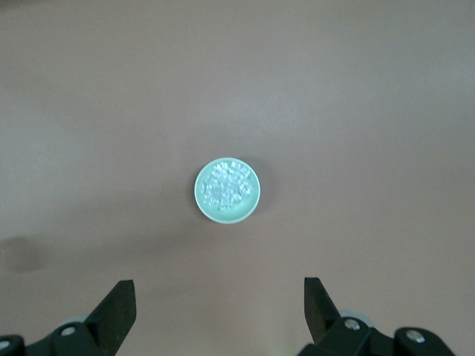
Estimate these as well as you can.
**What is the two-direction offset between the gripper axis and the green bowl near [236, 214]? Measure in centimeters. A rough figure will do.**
1 cm right and 7 cm down

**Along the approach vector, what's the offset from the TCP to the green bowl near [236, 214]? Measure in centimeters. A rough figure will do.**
44 cm

